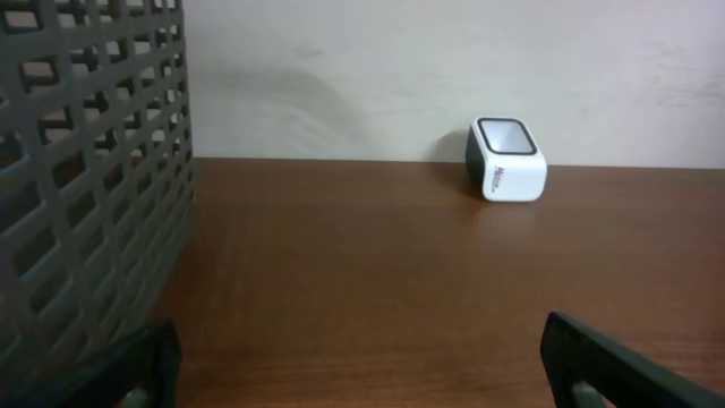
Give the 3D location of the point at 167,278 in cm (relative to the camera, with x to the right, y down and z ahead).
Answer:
(-19.0, 7.0, 35.3)

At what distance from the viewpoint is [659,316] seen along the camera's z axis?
0.352 metres

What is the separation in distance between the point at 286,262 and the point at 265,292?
49mm

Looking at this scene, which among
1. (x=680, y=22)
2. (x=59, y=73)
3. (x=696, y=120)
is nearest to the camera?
(x=59, y=73)

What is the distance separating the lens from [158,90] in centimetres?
28.9

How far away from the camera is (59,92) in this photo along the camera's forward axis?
171 millimetres

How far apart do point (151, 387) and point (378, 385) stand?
225 mm

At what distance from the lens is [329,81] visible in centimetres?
57.6

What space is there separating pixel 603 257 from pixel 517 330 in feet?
0.606

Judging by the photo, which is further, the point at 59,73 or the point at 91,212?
the point at 91,212

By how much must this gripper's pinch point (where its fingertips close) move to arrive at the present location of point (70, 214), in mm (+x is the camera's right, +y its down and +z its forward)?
(-154, -29, 97)

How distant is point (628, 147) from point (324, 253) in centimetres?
59.7

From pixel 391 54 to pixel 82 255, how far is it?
485 millimetres

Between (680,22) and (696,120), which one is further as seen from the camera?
(696,120)

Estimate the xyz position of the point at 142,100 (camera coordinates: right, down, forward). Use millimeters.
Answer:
(-158, -75, 260)

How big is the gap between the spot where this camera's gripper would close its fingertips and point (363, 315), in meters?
0.251

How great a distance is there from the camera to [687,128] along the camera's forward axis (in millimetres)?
643

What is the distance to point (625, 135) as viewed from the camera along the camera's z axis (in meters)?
0.644

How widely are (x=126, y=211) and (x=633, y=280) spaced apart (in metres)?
0.487

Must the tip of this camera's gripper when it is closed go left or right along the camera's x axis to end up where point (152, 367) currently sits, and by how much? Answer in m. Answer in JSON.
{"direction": "left", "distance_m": 0.047}

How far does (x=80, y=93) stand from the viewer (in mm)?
188

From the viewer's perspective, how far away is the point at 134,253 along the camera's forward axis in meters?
0.268

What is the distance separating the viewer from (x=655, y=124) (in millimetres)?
635

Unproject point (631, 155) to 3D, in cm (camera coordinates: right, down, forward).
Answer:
(49.1, -9.2, 66.6)

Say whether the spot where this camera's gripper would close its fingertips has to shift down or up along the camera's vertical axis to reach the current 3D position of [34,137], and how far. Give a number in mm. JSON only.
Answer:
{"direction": "up", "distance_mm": 63}

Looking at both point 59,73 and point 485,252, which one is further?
point 485,252

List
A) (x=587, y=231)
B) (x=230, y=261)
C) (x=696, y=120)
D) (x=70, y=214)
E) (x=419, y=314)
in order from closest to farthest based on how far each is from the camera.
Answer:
(x=70, y=214)
(x=419, y=314)
(x=230, y=261)
(x=587, y=231)
(x=696, y=120)
